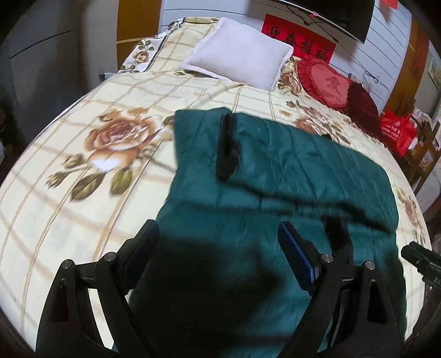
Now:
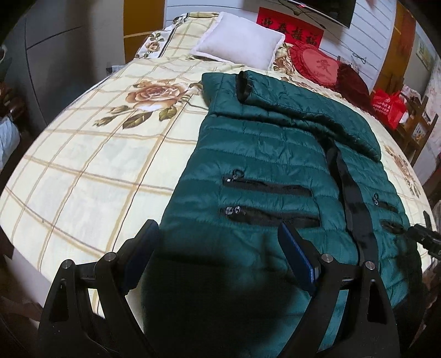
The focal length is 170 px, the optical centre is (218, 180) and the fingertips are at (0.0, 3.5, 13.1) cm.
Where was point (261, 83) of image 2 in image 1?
[257, 142]
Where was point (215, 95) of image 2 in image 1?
[182, 163]
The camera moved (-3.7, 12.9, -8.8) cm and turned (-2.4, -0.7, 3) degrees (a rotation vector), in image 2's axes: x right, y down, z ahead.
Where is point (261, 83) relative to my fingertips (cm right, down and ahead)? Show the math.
In image 1: (257, 142)
Lens distortion: too large to triangulate
Depth by eye ~ 27.0 cm
Right of the camera ~ 8.0 cm
Down from the camera ~ -17.8 cm
From the fingertips = (right, down, depth) - fingertips = (8.0, -17.8, 27.0) - (0.0, 3.5, 13.1) = (8.0, -21.3, 13.9) cm
Between the fingers? no
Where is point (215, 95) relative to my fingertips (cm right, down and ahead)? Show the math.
In image 1: (182, 163)
Lens distortion: too large to triangulate
Depth by eye ~ 28.6 cm
Right of the camera ~ -0.5 cm
Down from the camera ~ -15.6 cm
From the fingertips = (right, down, depth) - fingertips = (-0.5, -15.6, 28.6) - (0.0, 3.5, 13.1) = (-0.5, -19.1, 15.5) cm
Between the fingers? no
